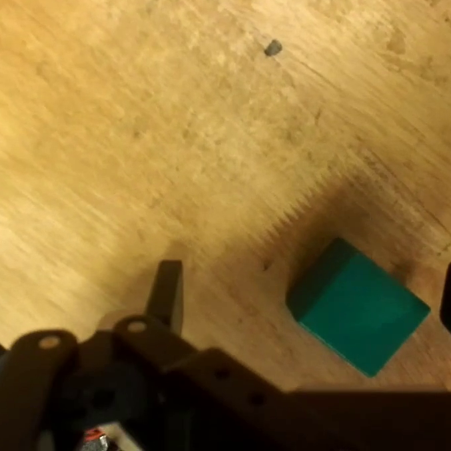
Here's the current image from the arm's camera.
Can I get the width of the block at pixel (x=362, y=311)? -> 0.041m
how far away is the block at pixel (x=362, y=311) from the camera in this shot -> 0.161m
